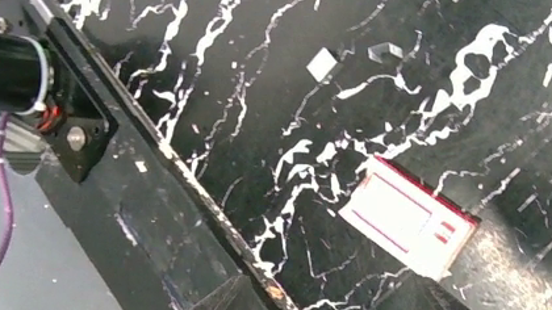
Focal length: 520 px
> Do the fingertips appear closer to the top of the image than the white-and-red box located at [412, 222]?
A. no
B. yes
A
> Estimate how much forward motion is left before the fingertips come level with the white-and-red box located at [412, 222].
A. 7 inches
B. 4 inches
B
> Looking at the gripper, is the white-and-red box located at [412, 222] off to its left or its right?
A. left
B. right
B
